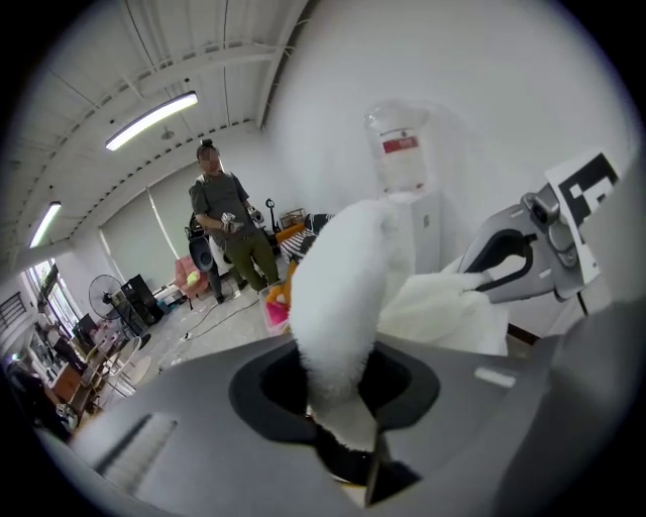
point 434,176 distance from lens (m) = 0.7
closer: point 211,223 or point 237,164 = point 211,223
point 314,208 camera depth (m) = 2.2
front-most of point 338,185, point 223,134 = point 338,185
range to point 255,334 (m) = 1.3
